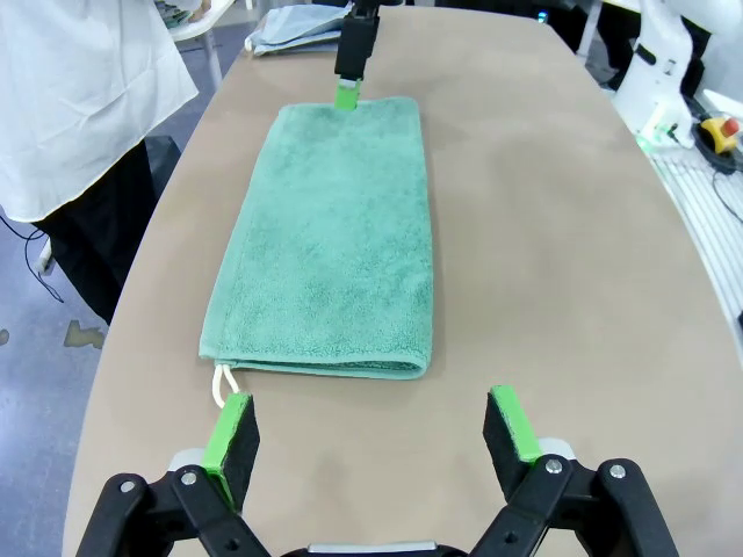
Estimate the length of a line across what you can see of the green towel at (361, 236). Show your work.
True size ~ 18.0 cm
Edge pixels: (234, 229), (431, 240)
Apparent size = sqrt((431 - 234)**2 + (240 - 229)**2) = 197 px
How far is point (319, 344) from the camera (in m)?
0.306
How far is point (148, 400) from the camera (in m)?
0.285
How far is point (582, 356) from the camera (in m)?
0.306
